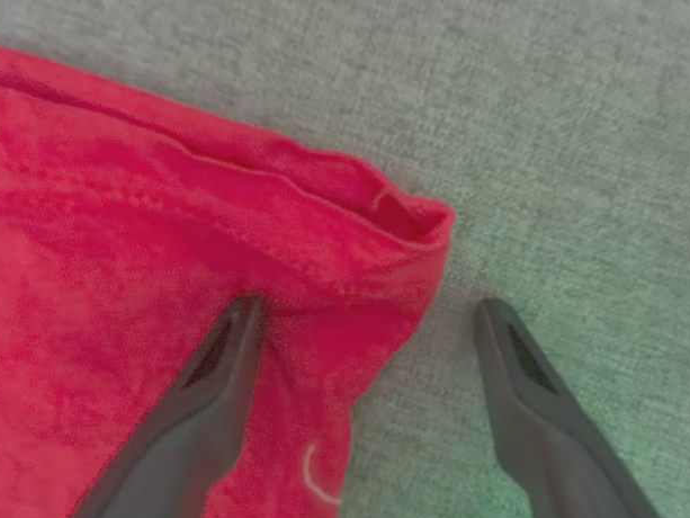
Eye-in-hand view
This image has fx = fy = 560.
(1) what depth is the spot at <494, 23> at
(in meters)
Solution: around 0.116 m
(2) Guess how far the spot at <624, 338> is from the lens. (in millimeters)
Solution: around 119 mm
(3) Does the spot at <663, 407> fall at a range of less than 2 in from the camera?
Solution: nope
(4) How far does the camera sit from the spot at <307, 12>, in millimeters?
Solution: around 114 mm
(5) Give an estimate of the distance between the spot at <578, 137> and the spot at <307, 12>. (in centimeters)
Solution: around 6.3 cm
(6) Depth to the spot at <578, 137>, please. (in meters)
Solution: around 0.117 m
